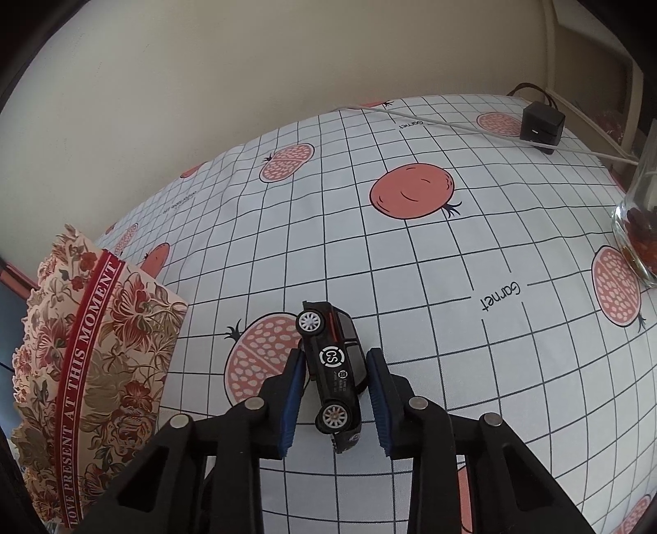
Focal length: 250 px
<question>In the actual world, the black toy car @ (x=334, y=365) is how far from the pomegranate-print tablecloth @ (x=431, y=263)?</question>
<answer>Around 8.4 cm</answer>
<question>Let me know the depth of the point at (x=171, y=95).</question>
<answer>Around 25.5 cm</answer>
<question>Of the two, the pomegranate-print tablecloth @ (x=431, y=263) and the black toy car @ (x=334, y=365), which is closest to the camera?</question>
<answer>The black toy car</answer>
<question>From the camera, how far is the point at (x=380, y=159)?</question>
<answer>Around 20.3 cm</answer>
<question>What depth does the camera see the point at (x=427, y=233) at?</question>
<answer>Around 15.4 cm</answer>
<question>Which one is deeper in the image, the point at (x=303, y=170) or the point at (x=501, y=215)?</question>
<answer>The point at (x=303, y=170)</answer>
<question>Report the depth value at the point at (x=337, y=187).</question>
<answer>Around 19.6 cm</answer>
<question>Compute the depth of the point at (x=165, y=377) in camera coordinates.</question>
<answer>Around 14.5 cm</answer>
